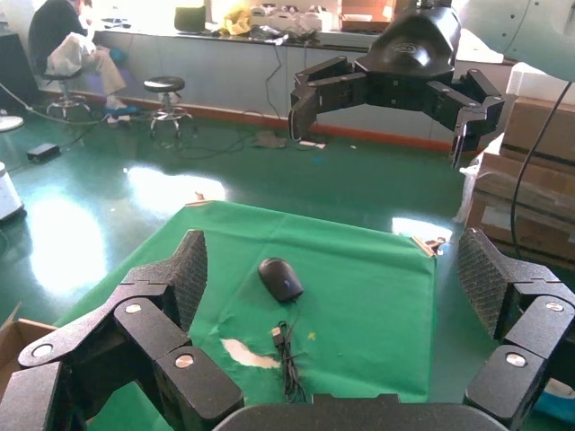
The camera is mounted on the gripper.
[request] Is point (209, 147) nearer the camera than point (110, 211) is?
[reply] No.
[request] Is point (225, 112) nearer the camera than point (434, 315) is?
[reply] No.
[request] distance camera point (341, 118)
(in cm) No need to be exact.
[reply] 345 centimetres.
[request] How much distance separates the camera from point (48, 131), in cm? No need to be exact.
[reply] 350 centimetres.
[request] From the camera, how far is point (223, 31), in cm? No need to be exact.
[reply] 327 centimetres.
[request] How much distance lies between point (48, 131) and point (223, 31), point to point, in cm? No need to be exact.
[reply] 175 centimetres.
